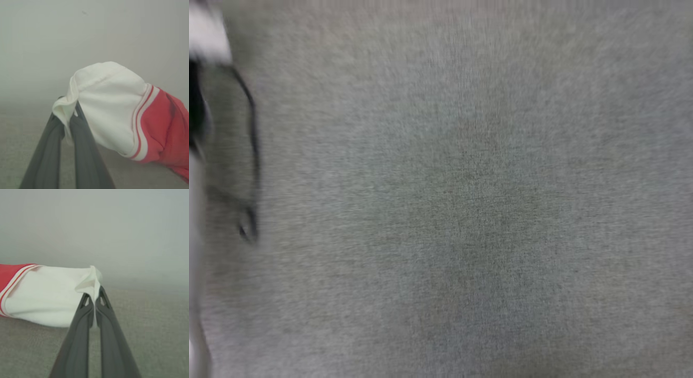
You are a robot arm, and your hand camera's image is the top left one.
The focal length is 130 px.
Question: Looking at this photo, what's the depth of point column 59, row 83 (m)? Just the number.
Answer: 0.317

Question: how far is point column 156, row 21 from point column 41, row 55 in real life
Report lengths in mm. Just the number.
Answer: 252

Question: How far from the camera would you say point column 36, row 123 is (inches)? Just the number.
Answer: 7.9

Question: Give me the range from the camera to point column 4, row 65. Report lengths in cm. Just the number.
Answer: 26.9

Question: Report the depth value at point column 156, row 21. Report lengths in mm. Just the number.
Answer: 280

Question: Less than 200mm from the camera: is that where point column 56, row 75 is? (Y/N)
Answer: N

